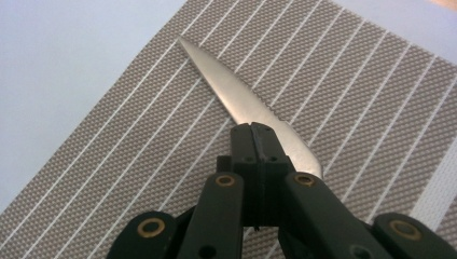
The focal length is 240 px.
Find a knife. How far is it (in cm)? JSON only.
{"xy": [248, 110], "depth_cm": 10.1}
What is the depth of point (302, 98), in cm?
11.6
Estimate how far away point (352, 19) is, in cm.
12.3
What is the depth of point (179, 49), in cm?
12.8
